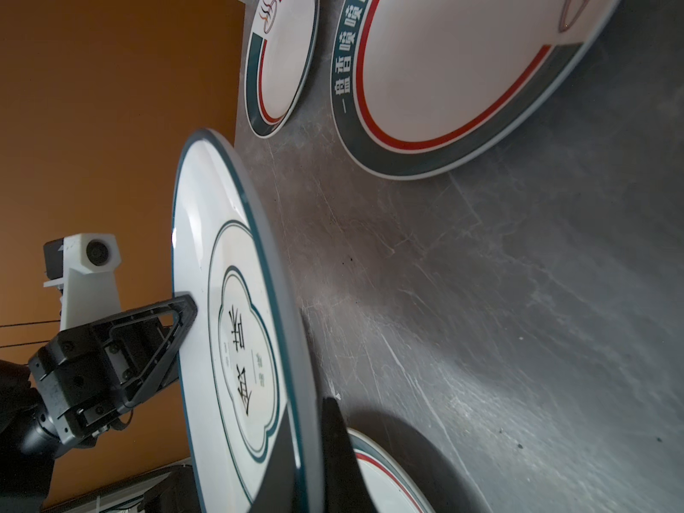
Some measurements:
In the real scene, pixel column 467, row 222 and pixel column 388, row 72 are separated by 5.5 inches, point to point.
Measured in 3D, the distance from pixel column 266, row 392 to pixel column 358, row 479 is 3.3 inches.
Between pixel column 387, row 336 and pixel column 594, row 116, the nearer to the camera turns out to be pixel column 594, row 116.
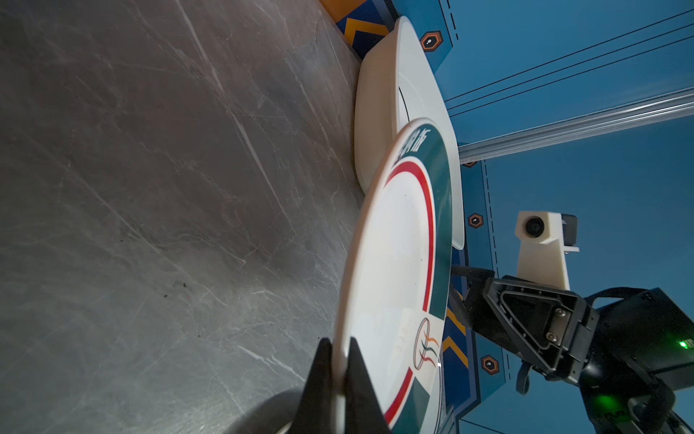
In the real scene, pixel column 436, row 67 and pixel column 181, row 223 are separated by 22.1 inches, point to point.
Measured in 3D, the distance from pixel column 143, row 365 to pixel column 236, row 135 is 7.0 inches.
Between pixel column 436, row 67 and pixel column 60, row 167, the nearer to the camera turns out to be pixel column 60, row 167.
